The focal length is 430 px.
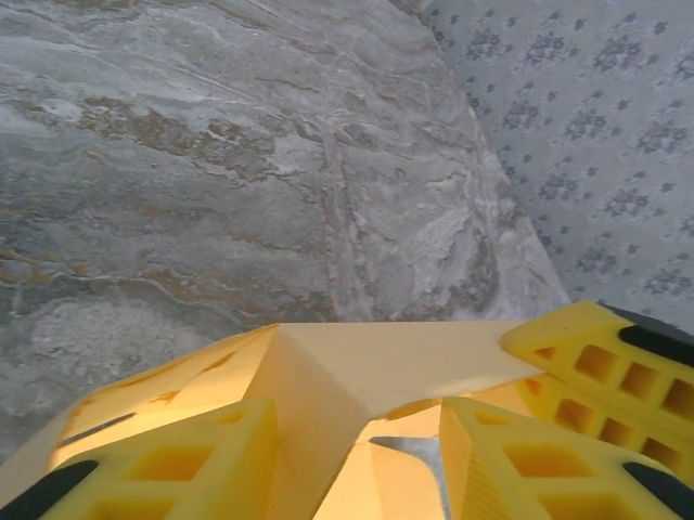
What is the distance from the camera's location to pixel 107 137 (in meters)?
0.228

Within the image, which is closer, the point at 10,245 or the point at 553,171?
the point at 10,245

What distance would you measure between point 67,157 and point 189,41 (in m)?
0.130

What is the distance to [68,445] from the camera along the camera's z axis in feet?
0.531

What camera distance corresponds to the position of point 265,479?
8.3 centimetres

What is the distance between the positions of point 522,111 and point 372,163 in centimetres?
33.9

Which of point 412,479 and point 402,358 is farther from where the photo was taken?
point 412,479

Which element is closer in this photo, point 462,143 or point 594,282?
point 462,143

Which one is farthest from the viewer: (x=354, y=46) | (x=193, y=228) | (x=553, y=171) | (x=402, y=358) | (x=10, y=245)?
(x=553, y=171)

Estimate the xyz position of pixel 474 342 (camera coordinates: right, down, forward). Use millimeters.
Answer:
(42, 28, 147)

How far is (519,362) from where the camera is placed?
5.56 inches

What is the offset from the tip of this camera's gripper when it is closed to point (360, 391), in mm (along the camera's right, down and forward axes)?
(0, -8, -4)

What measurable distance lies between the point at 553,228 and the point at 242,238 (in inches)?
19.89

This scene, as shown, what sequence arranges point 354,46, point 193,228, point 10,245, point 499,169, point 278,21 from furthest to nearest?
1. point 499,169
2. point 354,46
3. point 278,21
4. point 193,228
5. point 10,245

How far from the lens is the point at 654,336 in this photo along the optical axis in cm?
12.4

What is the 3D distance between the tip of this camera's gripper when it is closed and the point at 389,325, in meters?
0.046

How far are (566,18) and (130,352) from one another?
2.024ft

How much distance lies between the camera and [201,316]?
8.91 inches

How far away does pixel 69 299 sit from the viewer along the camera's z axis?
0.621ft

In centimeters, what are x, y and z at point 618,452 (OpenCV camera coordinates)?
(4.1, 3.0, 6.5)

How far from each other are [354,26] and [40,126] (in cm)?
33.6

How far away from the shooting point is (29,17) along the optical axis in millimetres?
223

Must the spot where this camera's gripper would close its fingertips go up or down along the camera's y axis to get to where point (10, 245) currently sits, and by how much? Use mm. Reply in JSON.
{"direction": "up", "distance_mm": 42}

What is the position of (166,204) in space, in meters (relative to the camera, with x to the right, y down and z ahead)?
(-0.104, -0.032, 0.236)

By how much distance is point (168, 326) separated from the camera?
21.3cm

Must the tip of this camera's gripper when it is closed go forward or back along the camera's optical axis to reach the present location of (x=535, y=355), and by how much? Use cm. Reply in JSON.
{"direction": "forward", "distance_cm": 4.9}

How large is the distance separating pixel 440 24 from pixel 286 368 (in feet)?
2.230
